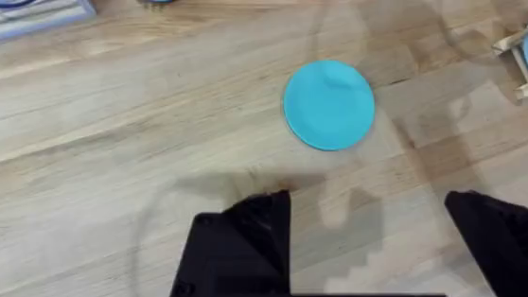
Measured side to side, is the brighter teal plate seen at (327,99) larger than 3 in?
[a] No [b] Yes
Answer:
b
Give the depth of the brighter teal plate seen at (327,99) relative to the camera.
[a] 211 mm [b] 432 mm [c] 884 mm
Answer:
b
